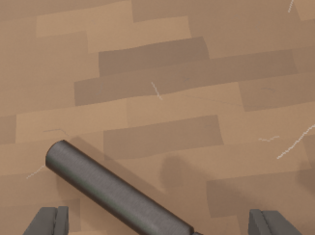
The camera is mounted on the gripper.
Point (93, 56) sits 0.236 metres from the camera.
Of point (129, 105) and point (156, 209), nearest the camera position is point (156, 209).
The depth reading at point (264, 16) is 0.239 metres.
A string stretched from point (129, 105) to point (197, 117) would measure 0.026 metres.
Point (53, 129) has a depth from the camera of 0.218 metres.
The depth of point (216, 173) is 0.203 metres.
